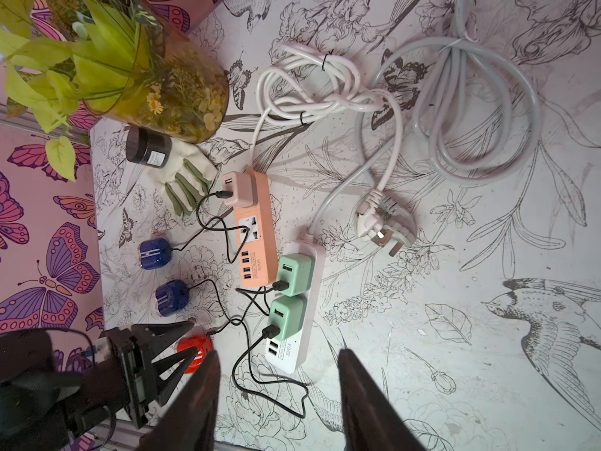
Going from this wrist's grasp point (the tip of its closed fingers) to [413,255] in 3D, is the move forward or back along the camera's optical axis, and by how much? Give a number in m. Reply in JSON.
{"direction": "forward", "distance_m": 0.205}

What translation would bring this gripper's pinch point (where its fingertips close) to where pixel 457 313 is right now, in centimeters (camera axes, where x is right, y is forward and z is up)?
(17.1, 18.7, -3.7)

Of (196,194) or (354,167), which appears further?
(196,194)

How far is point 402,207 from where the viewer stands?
1.005 ft

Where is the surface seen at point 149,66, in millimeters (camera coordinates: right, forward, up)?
(-202, 317, 198)

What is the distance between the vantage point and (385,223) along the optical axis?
0.290 metres

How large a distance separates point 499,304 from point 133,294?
25.22 inches

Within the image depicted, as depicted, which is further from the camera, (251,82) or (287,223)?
(251,82)

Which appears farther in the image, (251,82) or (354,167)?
(251,82)

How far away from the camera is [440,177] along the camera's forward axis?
0.954 feet

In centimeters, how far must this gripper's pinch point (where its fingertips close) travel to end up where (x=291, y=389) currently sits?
31.7

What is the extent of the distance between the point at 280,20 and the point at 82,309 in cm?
79.3

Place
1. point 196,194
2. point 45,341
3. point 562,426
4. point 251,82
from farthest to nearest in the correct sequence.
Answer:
point 196,194 → point 251,82 → point 562,426 → point 45,341

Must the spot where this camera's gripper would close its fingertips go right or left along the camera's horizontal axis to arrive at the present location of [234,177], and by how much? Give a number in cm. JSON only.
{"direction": "left", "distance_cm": 7.9}

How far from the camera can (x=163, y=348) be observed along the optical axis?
31.2cm

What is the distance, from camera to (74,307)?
619 millimetres

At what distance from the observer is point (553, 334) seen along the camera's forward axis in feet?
0.827

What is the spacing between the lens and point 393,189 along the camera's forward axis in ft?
1.021

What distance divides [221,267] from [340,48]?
358mm

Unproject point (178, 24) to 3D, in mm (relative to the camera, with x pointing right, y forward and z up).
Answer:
(-251, 493, 384)

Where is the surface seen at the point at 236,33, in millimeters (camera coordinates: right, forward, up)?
(-113, 428, 313)

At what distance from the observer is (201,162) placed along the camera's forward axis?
1.452 ft

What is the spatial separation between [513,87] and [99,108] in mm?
472

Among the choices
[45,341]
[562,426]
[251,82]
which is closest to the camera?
[45,341]

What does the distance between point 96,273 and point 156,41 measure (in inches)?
25.42

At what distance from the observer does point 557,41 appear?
25.3cm

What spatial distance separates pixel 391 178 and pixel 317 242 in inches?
4.71
